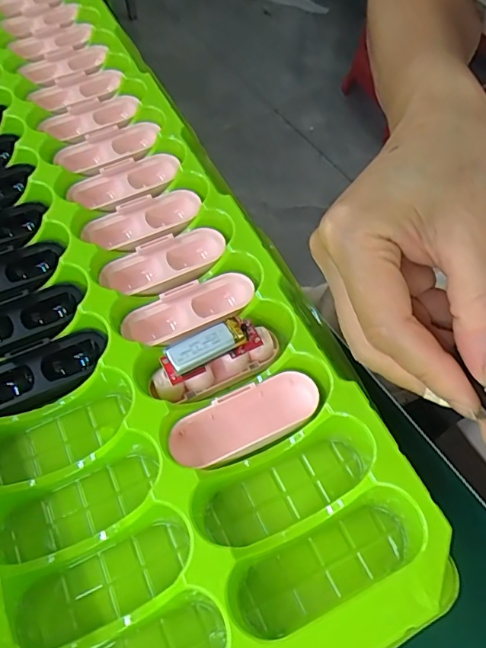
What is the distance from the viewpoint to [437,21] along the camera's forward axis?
25.4 cm

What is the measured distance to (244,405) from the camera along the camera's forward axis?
0.752 ft

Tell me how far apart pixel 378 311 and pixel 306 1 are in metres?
1.967

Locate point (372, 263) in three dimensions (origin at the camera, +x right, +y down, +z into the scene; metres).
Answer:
(0.044, -0.021, 0.177)

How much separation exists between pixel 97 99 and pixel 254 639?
30.5cm

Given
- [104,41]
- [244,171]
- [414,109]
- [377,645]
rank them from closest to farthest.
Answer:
[377,645]
[414,109]
[104,41]
[244,171]

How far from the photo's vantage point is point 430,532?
17.8cm

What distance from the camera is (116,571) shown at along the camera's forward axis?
198 mm

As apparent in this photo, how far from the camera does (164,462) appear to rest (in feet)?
0.644

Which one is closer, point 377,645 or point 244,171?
point 377,645

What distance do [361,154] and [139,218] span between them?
4.332ft

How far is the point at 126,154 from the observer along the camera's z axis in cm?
30.3

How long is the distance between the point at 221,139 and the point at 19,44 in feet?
3.617

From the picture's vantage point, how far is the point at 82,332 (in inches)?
9.51

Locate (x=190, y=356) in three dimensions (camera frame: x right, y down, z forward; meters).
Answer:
(-0.022, 0.014, 0.219)

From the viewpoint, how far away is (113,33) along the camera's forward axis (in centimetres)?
35.2

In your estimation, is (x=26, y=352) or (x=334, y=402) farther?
(x=26, y=352)

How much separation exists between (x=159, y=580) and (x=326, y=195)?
1.281m

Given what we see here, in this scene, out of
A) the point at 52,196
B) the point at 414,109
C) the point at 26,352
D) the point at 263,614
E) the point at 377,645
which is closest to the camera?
the point at 377,645

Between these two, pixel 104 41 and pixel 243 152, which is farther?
pixel 243 152

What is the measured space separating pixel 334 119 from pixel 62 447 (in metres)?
1.489

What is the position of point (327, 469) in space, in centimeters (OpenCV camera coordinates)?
(3.5, 6.0, 21.5)

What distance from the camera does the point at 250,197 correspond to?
4.315 feet
